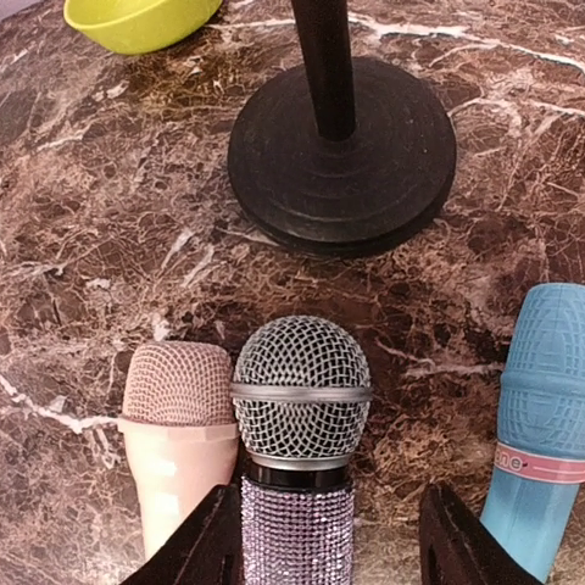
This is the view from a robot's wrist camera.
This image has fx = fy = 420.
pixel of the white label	no white label in this image
sparkly silver microphone in frame	yes
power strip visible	no
tool-frame up/down offset to the blue microphone at <556, 390>	up 0.3 cm
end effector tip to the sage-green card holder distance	sage-green card holder not visible
beige microphone pixel	<178, 421>
